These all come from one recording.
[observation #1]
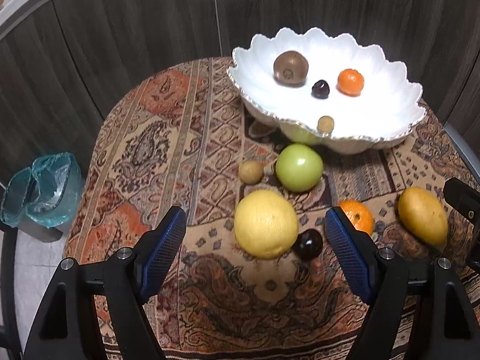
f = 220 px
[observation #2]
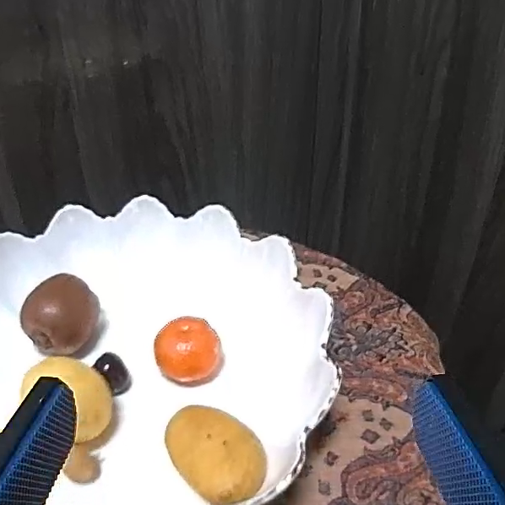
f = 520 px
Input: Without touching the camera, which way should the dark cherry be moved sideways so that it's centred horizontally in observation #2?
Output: right
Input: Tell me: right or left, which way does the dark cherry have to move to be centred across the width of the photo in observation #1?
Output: left
